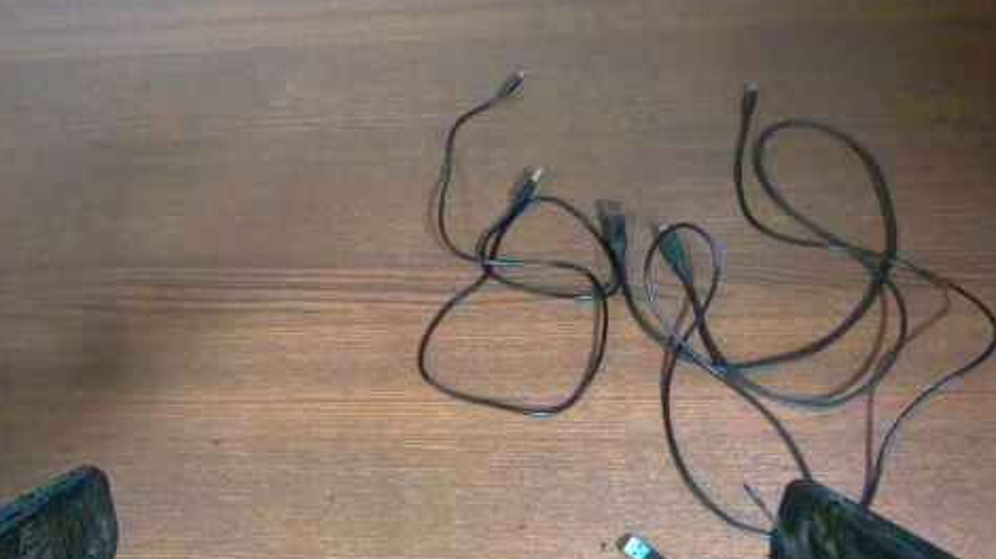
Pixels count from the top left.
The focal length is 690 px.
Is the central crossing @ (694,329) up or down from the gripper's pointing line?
Down

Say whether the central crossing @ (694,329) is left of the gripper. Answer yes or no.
No

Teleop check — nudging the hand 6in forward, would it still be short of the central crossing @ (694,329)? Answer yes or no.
Yes

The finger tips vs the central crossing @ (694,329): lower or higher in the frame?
Lower

